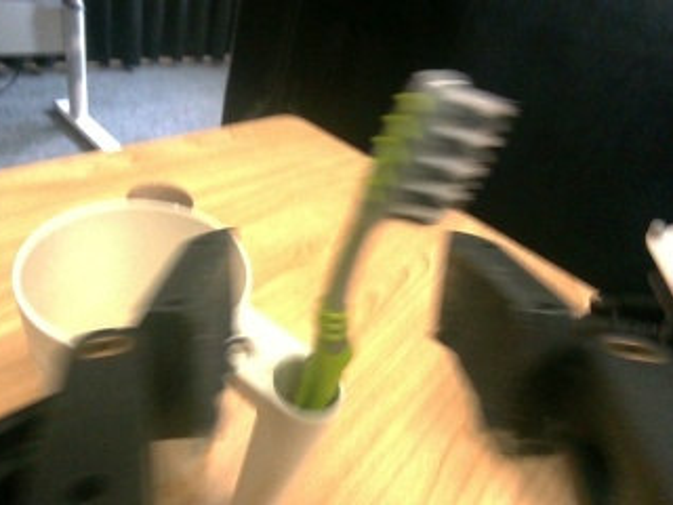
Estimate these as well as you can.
does the spot at pixel [51, 354] sit closer to the lens than the white cup located at [110, 276] does
Reply YES or NO.
Answer:
YES.
How long would a straight line from the spot at pixel [175, 81] to the green toothbrush located at [329, 358] be? Use centimetres. Digits only.
Answer:
241.7
What distance is there between the spot at pixel [207, 55] and the white cup located at [110, 276]? Use centimetres. Digits only.
Answer:
264.7
So how far away from us is the spot at pixel [625, 318] in this picture? Use centimetres. Digits only.
Answer:
28.3
Has the green toothbrush located at [329, 358] got more than 20 centimeters of space between it and the camera? Reply YES or NO.
Answer:
NO.
I'd like to know how much farther the spot at pixel [175, 81] is than the spot at pixel [154, 177] from where the camera is. Use centimetres. Digits only.
Answer:
184.7
What distance is the spot at pixel [207, 55] from the camera at? Use centimetres. Digits only.
Answer:
249.9
what is distance of the spot at pixel [440, 247] to the camera
Use centimetres. Digits only.
Answer:
41.1
